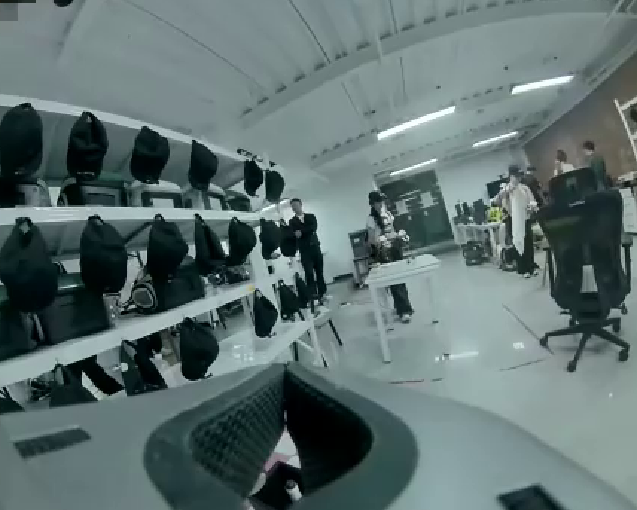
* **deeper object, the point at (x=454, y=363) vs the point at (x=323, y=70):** The point at (x=323, y=70)
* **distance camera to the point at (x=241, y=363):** 1.13 metres
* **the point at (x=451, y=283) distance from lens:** 3.44 metres
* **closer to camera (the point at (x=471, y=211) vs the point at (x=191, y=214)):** The point at (x=191, y=214)
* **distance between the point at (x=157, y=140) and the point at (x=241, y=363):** 1.18 metres
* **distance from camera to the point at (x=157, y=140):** 0.71 metres
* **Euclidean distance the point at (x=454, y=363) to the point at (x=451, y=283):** 2.24 metres
